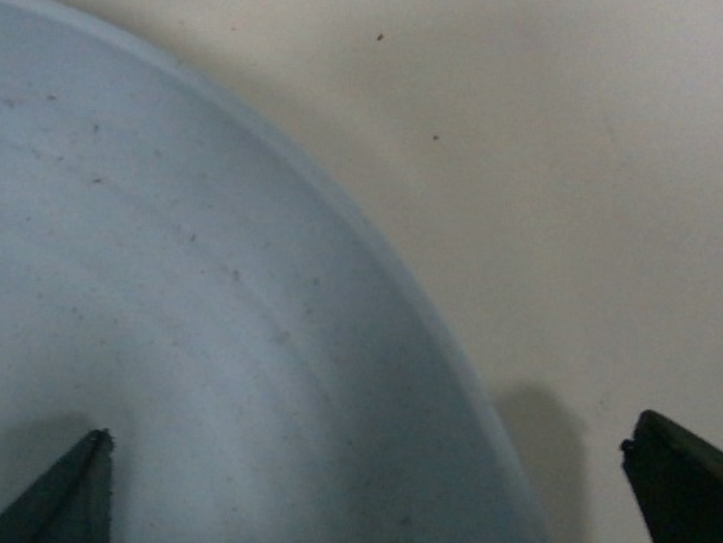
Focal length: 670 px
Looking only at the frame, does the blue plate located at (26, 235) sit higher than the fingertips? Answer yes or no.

Yes.

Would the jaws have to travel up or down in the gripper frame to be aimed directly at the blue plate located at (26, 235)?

Up.

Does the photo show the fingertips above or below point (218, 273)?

Below.

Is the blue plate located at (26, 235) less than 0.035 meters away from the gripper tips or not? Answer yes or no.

No.

